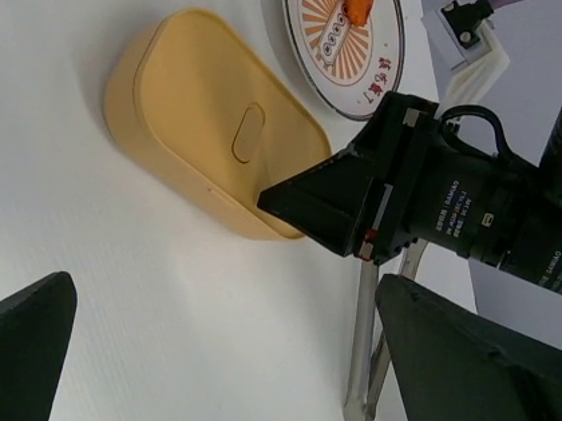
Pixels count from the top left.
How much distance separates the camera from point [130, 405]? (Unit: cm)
That's 34.0 cm.
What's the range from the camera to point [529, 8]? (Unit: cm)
67.1 cm from the camera.
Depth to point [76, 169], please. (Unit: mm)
Maybe 317 mm.
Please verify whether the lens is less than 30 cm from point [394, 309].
Yep.
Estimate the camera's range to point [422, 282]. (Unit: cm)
I'd estimate 65.4 cm.
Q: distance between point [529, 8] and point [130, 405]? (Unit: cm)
About 64.7 cm apart.
